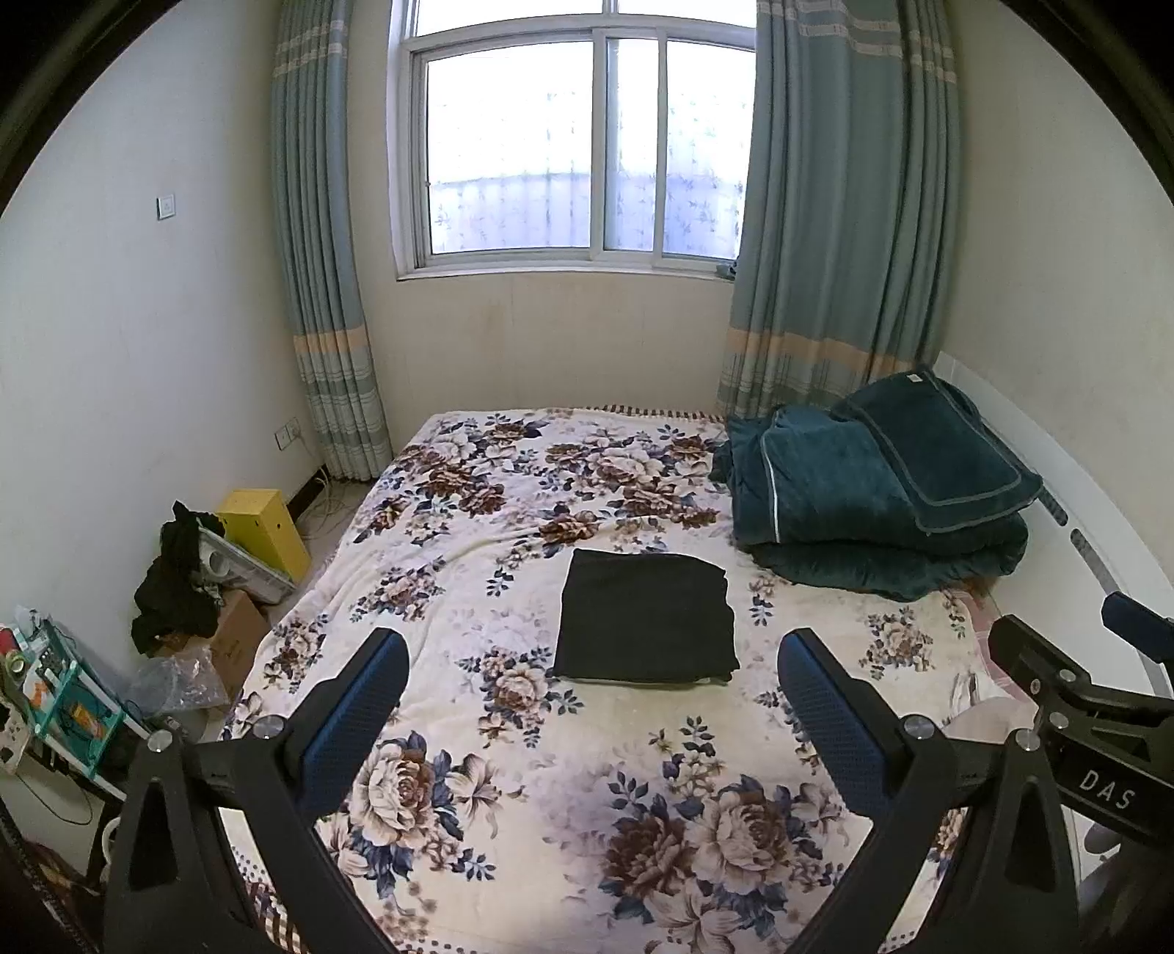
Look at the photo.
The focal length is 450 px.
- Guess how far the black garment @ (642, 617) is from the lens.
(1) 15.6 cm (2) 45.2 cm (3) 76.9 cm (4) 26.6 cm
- (3) 76.9 cm
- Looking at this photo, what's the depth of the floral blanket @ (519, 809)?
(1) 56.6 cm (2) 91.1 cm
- (1) 56.6 cm
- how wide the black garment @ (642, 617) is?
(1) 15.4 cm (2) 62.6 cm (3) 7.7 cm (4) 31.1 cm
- (4) 31.1 cm
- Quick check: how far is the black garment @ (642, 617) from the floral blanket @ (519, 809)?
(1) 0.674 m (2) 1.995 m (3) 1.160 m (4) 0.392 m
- (4) 0.392 m
